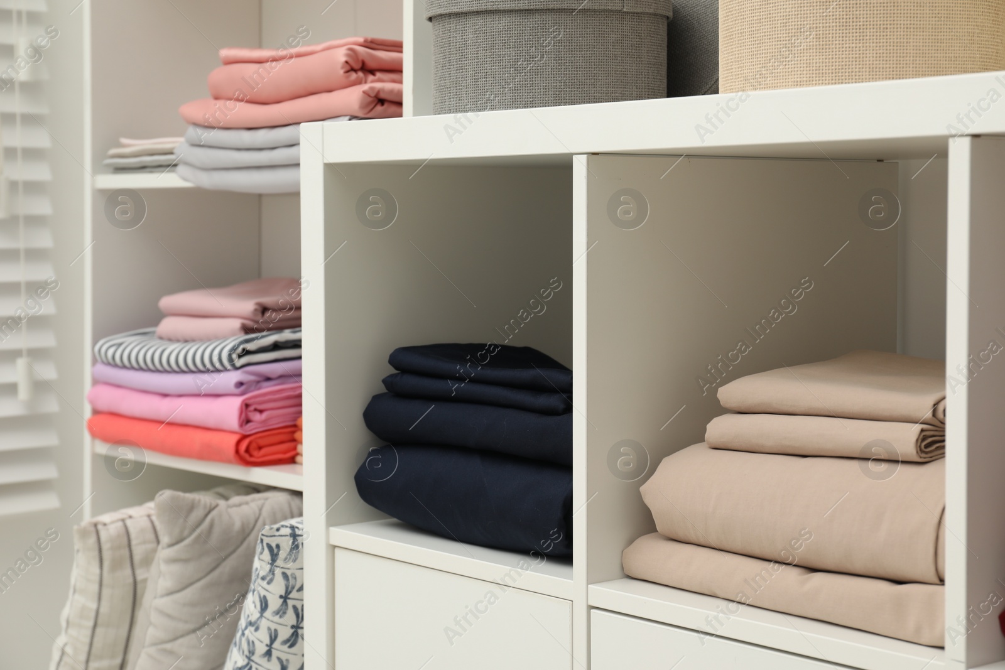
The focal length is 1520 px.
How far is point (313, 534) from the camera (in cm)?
164.8
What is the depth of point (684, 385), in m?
1.476
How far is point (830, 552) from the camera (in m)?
1.292
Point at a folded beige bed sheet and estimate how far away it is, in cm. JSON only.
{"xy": [791, 589], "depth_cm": 131.6}
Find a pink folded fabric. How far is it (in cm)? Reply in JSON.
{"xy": [301, 107], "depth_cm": 206.1}
